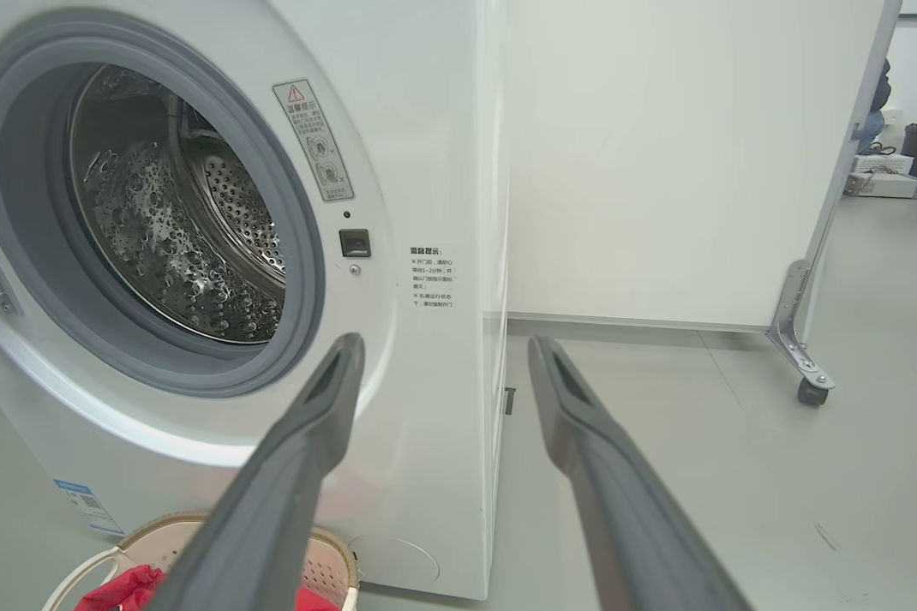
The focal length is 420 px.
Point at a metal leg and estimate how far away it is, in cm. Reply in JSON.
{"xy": [817, 384], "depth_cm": 71.1}
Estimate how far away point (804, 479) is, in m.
0.593
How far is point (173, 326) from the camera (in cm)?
45.7
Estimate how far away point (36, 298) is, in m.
0.377
